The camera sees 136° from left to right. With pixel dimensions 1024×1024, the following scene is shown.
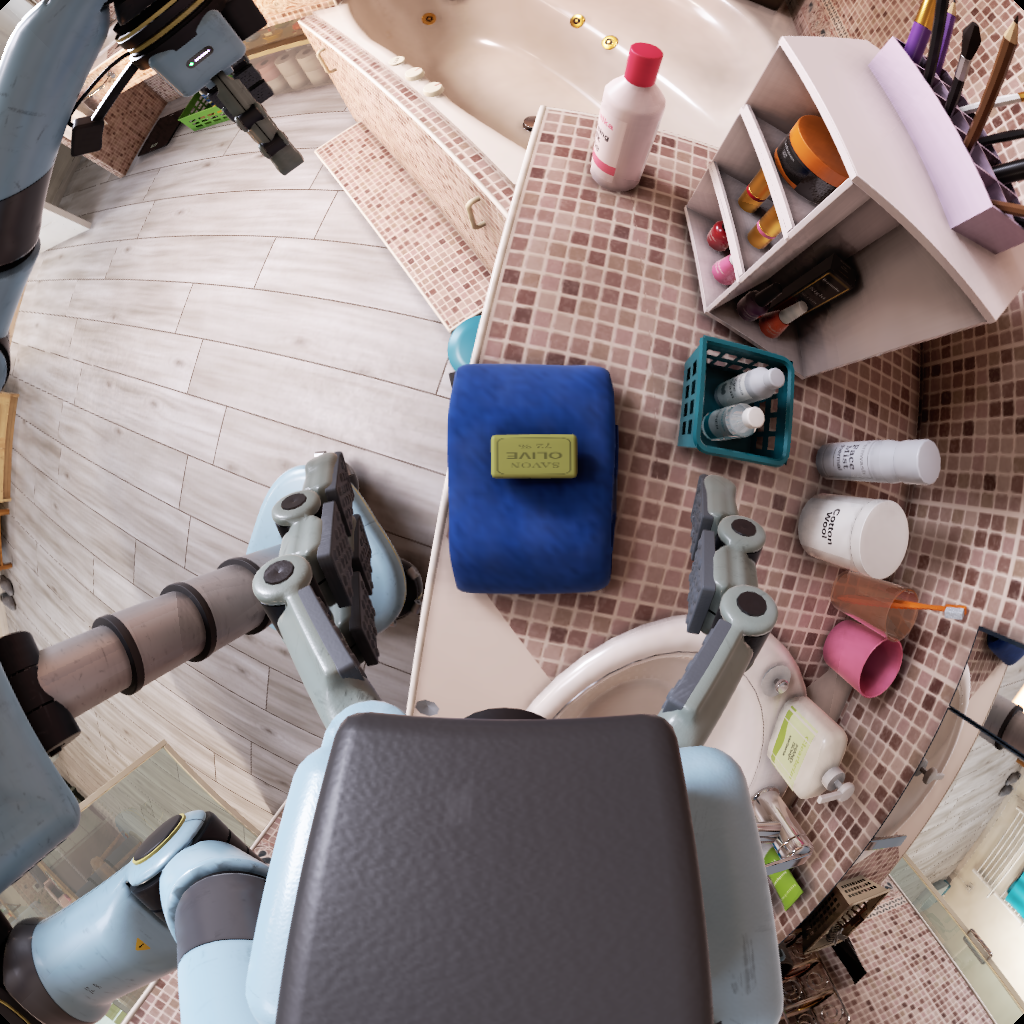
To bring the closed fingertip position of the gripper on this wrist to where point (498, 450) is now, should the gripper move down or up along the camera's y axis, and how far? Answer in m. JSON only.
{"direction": "up", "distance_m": 0.049}

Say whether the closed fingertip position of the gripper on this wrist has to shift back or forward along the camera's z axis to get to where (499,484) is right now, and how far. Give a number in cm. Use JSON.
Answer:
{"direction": "forward", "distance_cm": 25.5}

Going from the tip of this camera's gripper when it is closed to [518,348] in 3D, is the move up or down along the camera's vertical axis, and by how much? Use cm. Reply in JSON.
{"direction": "up", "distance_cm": 16.9}

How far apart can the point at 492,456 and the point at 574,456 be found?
0.071 m

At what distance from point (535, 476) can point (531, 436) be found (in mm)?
35

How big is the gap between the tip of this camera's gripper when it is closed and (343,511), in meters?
0.060

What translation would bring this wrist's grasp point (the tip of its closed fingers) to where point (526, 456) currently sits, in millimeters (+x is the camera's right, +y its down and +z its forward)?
(8, -43, 222)

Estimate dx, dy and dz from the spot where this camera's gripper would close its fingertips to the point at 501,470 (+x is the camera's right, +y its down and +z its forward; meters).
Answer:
(-0.013, -0.031, 0.225)

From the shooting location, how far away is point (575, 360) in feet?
1.422

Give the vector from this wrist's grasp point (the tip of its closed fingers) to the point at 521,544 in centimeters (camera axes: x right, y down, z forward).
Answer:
(0.4, 3.4, 25.2)

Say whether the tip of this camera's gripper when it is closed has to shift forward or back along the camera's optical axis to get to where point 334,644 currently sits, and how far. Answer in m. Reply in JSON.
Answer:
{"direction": "back", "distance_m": 0.074}

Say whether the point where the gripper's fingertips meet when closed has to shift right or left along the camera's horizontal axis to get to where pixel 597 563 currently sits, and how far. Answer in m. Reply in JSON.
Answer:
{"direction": "right", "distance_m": 0.076}

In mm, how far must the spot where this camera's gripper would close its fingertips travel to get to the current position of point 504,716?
111

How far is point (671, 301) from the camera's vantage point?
0.420 metres

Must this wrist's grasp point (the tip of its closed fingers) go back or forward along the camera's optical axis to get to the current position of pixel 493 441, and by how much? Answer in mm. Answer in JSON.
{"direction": "forward", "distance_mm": 223}

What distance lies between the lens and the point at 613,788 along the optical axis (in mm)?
28

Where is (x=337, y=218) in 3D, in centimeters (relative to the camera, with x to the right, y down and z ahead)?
(-62.0, -104.3, 120.2)

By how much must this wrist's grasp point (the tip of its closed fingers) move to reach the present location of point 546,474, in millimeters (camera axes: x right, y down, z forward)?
(25, -28, 223)

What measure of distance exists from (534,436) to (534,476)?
3.4 cm

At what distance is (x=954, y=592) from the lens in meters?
0.310
